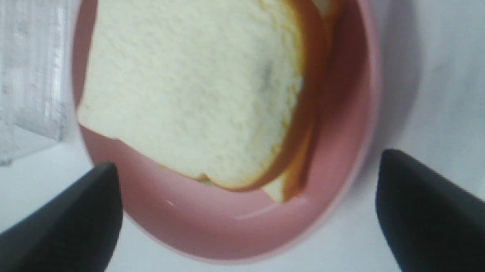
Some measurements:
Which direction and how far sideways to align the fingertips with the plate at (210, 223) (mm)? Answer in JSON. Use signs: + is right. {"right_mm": -17}
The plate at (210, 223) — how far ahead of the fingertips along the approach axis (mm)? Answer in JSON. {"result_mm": 97}
